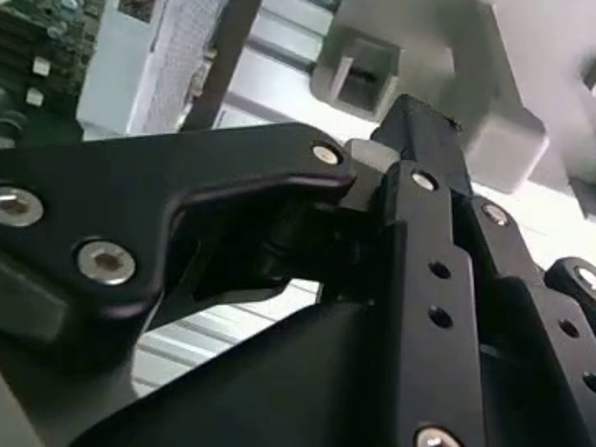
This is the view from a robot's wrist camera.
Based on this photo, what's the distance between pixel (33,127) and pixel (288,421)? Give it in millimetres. Approximately 345 mm.
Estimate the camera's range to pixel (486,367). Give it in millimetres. Approximately 92 mm.
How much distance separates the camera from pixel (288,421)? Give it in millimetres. Approximately 73 mm.
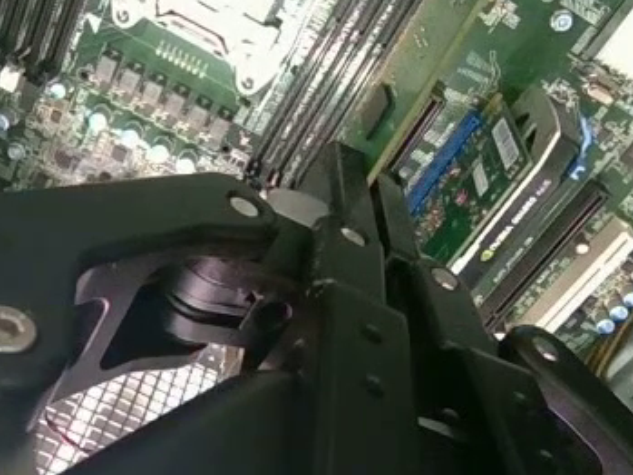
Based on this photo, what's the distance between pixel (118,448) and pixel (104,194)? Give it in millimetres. Approximately 41 mm.
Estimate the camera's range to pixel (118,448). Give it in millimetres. Approximately 73 mm.
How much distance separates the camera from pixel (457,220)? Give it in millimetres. Approximately 256 mm.
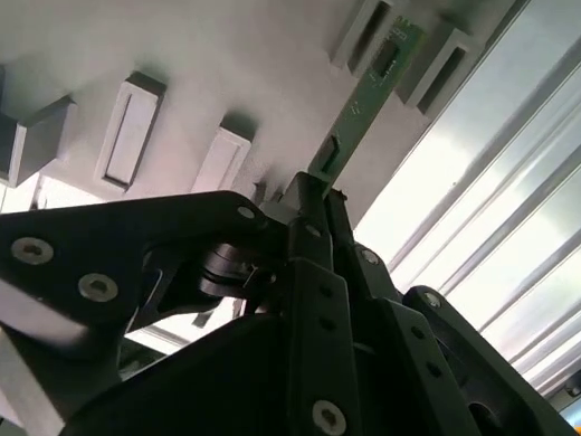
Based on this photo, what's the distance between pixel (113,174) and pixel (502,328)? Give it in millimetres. Approximately 257 mm.
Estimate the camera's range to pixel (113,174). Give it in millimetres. Approximately 226 mm.
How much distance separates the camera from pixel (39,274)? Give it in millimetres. Approximately 71 mm.
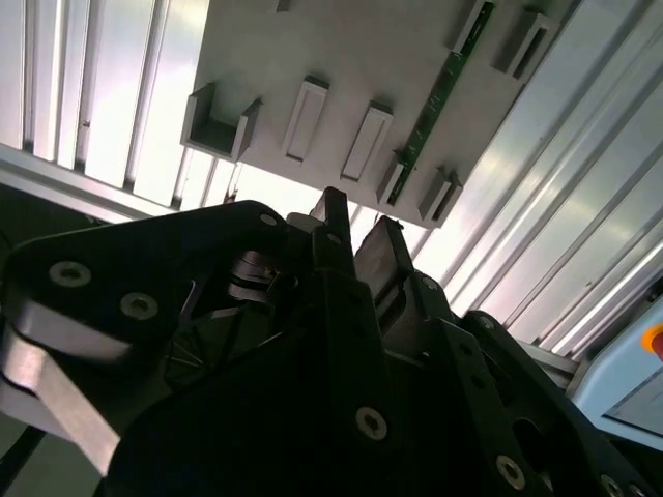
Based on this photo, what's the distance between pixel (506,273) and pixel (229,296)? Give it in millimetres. Approximately 310 mm.
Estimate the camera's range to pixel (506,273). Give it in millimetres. Approximately 359 mm.
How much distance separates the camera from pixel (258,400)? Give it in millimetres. Approximately 69 mm.
